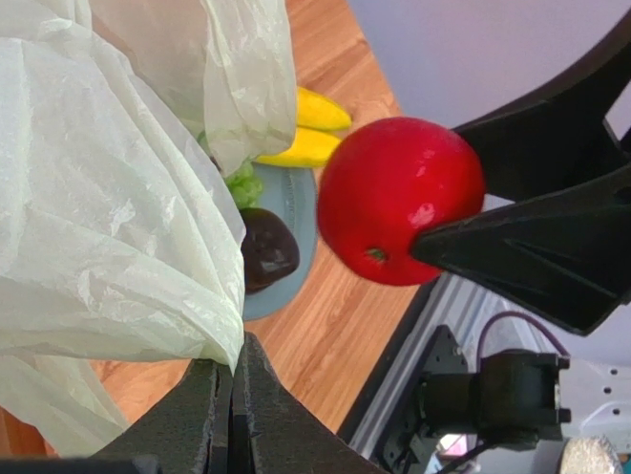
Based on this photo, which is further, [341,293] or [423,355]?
[423,355]

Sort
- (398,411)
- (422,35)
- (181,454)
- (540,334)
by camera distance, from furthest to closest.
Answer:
(540,334) > (422,35) > (398,411) > (181,454)

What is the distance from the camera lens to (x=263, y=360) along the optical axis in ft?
0.411

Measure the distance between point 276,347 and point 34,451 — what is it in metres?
0.237

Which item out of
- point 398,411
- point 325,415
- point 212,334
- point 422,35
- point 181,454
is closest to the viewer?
point 181,454

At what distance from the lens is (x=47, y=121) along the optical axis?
4.72 inches

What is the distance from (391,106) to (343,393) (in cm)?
35.6

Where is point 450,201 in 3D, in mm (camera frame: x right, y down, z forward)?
(56, -15, 277)

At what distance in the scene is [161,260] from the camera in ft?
0.394

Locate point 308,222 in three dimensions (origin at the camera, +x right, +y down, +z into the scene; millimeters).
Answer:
(-8, -13, 564)

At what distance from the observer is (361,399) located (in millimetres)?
601

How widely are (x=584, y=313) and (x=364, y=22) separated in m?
0.616

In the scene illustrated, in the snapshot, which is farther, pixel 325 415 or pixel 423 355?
pixel 423 355

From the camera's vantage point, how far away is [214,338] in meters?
0.118

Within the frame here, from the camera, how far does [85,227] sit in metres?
0.116

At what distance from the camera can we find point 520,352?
60.5 centimetres

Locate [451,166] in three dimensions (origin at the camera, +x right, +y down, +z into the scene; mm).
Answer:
(57, -30, 280)

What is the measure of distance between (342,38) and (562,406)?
437mm

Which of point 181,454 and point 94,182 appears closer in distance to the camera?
point 181,454

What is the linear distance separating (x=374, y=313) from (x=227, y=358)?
0.534m

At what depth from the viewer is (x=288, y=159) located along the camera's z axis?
0.525 m

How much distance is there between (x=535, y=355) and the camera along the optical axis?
0.595 meters

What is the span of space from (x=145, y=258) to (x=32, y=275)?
0.021 metres
